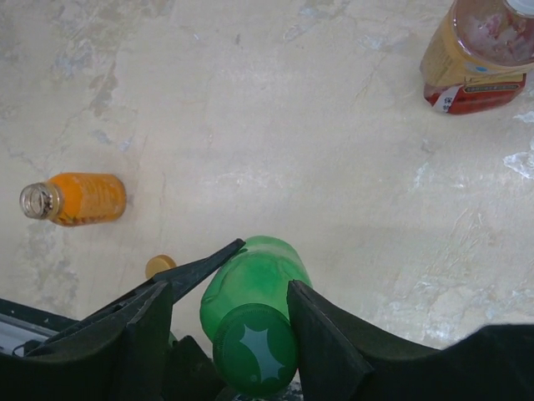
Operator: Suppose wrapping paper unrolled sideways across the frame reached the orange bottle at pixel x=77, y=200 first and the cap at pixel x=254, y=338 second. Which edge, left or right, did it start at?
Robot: left
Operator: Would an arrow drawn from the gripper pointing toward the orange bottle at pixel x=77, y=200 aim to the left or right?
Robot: left
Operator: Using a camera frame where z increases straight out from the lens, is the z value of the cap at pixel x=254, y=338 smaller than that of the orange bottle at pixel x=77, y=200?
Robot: yes
